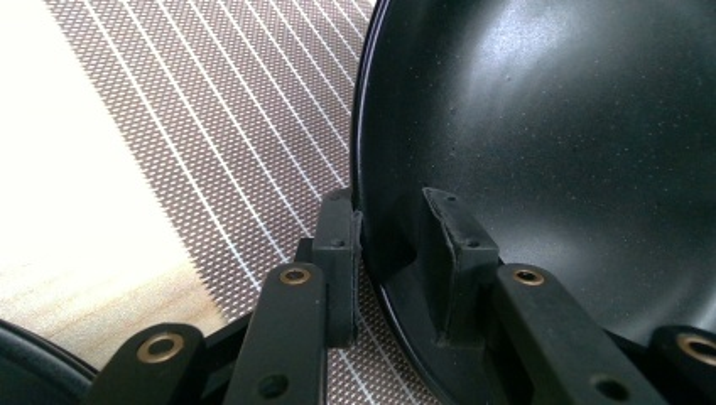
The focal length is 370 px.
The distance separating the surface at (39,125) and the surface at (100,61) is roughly 32 mm.
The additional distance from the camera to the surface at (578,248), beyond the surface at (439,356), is 48 mm.
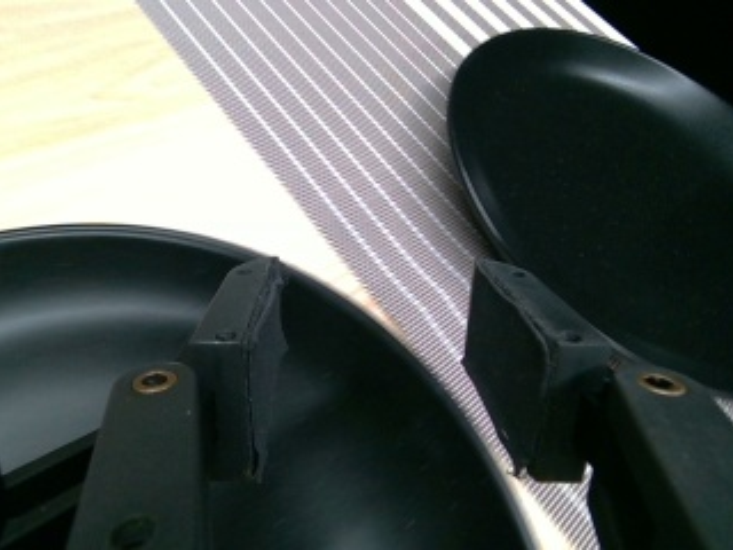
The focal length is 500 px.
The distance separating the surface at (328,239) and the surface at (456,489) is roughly 106 mm.
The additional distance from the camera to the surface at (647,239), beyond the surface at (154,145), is 56 mm.
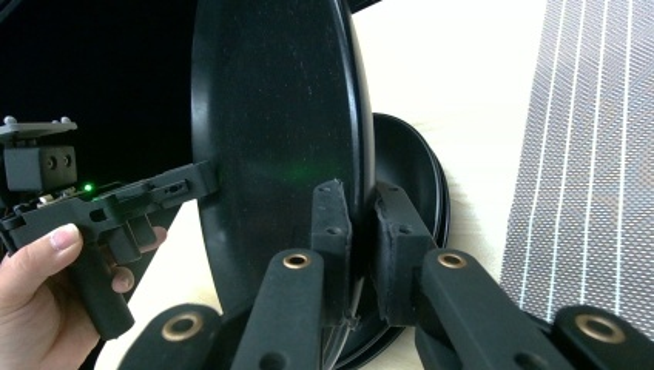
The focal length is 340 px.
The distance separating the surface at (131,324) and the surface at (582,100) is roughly 355 mm.
